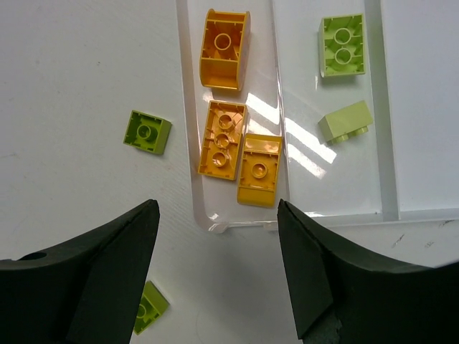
Q1. Does a 2.2 centimeters opening suffice to grasp the green lego at pixel (x=147, y=132) across its width?
A1. No

Q2. Along whichever side is longest, how long is the yellow-orange lego at pixel (x=262, y=148)? I need it in cm. Round it.
A2. 6 centimeters

Q3. Before the grasp: does the yellow-orange lego at pixel (x=262, y=148) fit within a 1.3 centimeters grip aperture?
A3. No

Q4. Range to the yellow-orange lego at pixel (x=262, y=148)? I need it in cm. Round it.
A4. 24 centimeters

Q5. What distance separates the lime green brick at pixel (x=348, y=122) from the camera? I need it in cm. Round it.
A5. 21 centimeters

